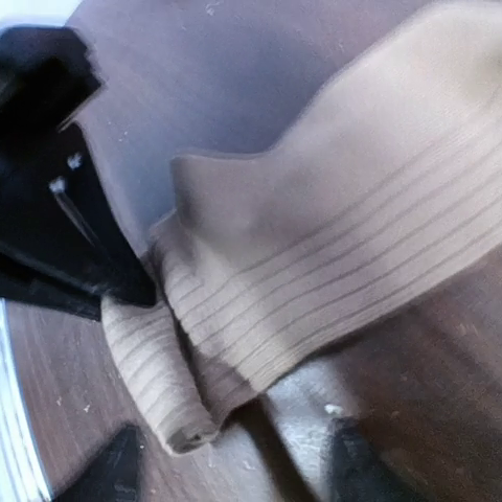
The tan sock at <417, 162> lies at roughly 0.097 metres from the camera.
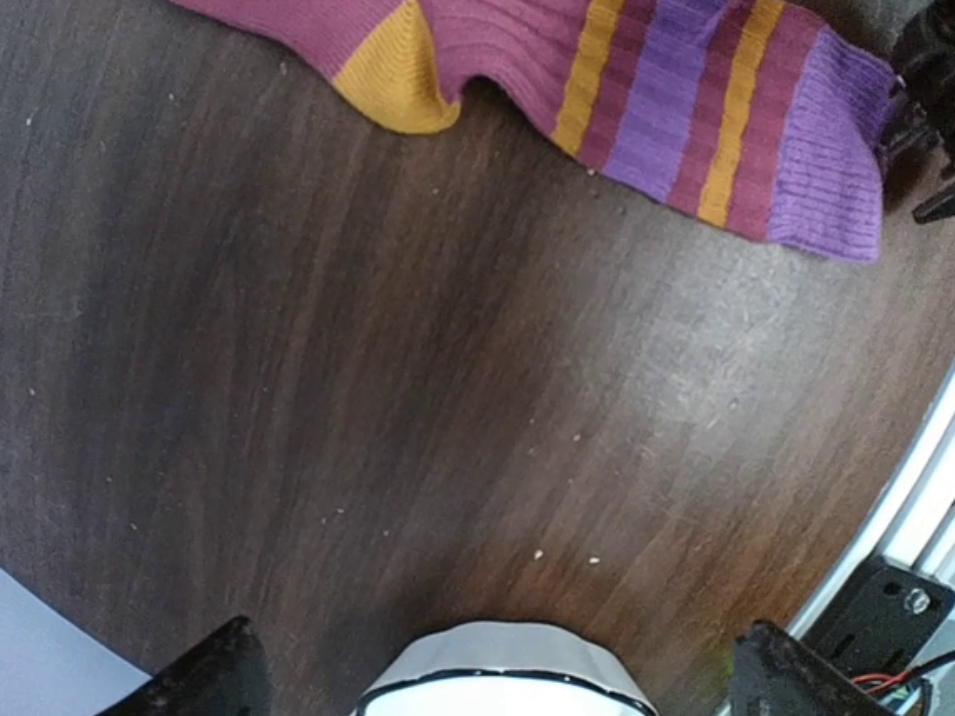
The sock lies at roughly 0.159 metres from the camera.
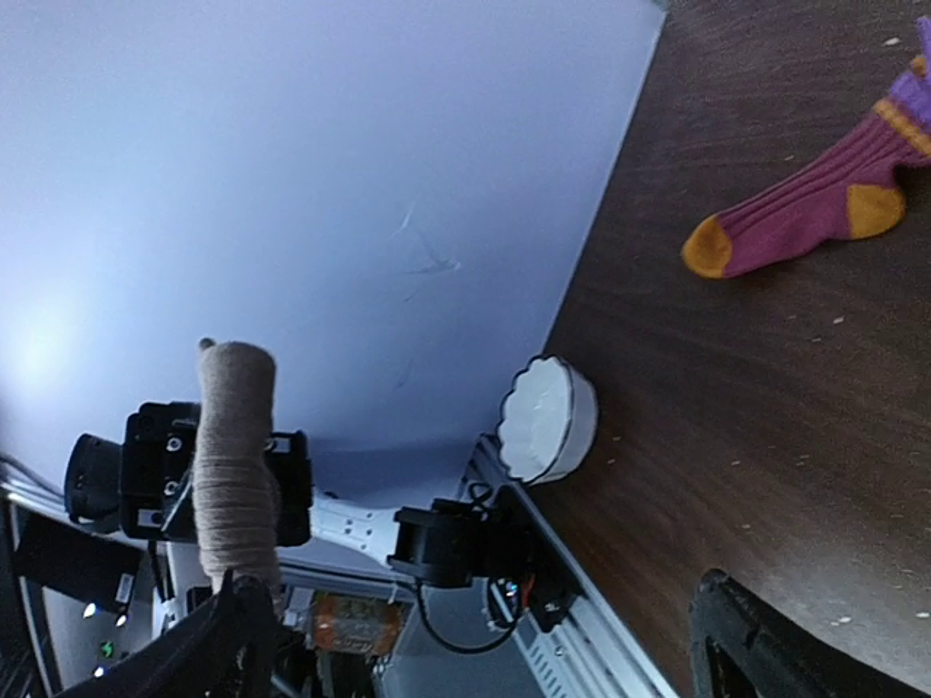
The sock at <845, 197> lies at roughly 0.269 metres from the camera.
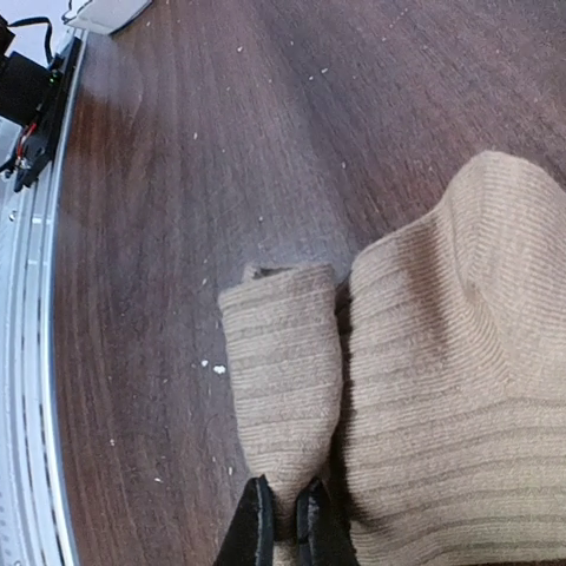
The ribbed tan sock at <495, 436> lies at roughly 0.071 metres from the camera.
